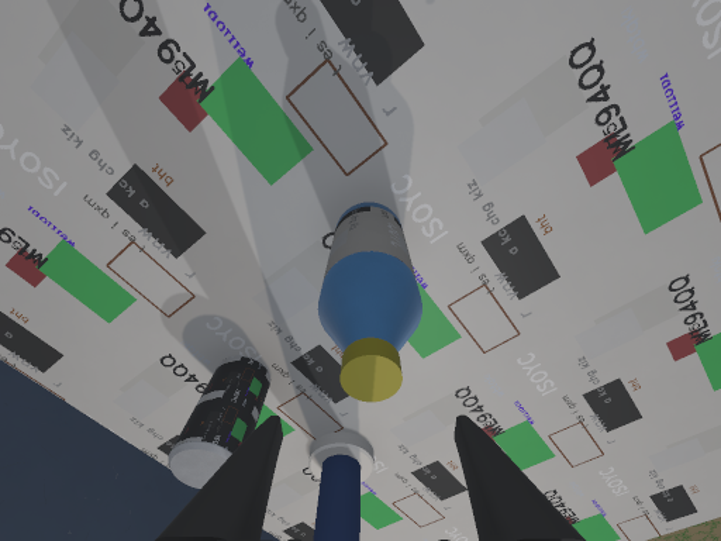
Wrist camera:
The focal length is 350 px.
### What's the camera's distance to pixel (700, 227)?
It's 33.4 centimetres away.

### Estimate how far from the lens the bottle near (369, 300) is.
The camera is 19.1 centimetres from the bottle near (369, 300).

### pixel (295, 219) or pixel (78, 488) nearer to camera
pixel (295, 219)

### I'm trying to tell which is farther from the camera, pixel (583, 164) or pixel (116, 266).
That's pixel (116, 266).

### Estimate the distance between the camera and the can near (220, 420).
32.8 centimetres.

